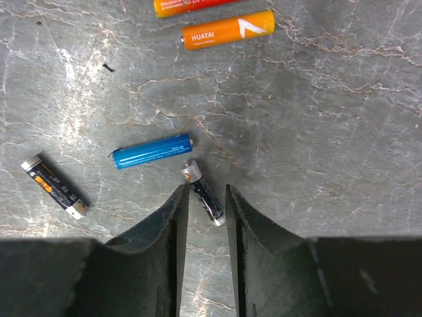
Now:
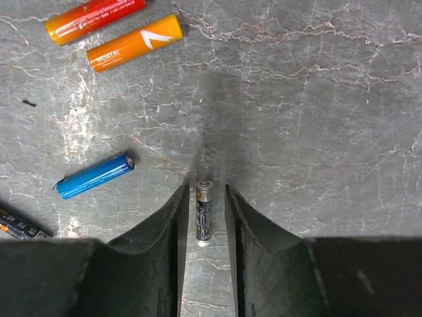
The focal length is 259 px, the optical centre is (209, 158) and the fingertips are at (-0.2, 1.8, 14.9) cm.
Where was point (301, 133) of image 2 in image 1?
[352, 145]
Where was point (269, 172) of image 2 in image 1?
[314, 177]
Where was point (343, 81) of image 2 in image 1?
[399, 103]
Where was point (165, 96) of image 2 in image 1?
[238, 85]
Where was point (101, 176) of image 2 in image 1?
[156, 152]
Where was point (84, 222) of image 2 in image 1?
[125, 198]
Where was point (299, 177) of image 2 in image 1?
[339, 188]
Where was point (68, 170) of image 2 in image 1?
[125, 141]
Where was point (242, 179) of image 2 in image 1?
[288, 180]
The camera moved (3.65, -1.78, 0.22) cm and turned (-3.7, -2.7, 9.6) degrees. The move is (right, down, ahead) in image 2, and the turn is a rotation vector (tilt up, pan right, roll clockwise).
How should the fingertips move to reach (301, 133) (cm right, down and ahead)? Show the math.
In image 1: (352, 145)
Lens distortion: small
Without the rotation = (352, 145) rotated by (3.7, 2.7, -9.6) degrees = (364, 102)
Parallax in x = 364 - 301 = 63 px
Pixels from centre = 364 - 209 = 155 px
Depth = (focal length · move right - pixels from centre · move ahead) / parallax = (259 · 3.65 - 155 · 0.22) / 63 = (945.35 - 34.1) / 63 = 911.25 / 63 = 14.5 cm
Right of the camera = (x - centre x) · depth / focal length = (301 - 209) · 14.5 / 259 = 5.2 cm
Down from the camera = (y - centre y) · depth / focal length = (133 - 158) · 14.5 / 259 = -1.4 cm
From the fingertips = (right, down, depth) - fingertips = (5.2, -1.4, 14.5) - (-0.2, 1.8, 14.9) = (5.4, -3.2, -0.4) cm
Between the fingers? no
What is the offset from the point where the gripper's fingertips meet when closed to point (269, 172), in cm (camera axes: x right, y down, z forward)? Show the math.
In image 1: (314, 177)
Lens distortion: small
Without the rotation = (314, 177) rotated by (3.7, 2.7, -9.6) degrees = (329, 141)
Parallax in x = 329 - 269 = 60 px
Pixels from centre = 329 - 209 = 120 px
Depth = (focal length · move right - pixels from centre · move ahead) / parallax = (259 · 3.65 - 120 · 0.22) / 60 = (945.35 - 26.4) / 60 = 918.95 / 60 = 15.3 cm
Right of the camera = (x - centre x) · depth / focal length = (269 - 209) · 15.3 / 259 = 3.5 cm
Down from the camera = (y - centre y) · depth / focal length = (172 - 158) · 15.3 / 259 = 0.8 cm
From the fingertips = (right, down, depth) - fingertips = (3.5, 0.8, 15.3) - (-0.2, 1.8, 14.9) = (3.7, -1.0, 0.4) cm
Between the fingers? maybe
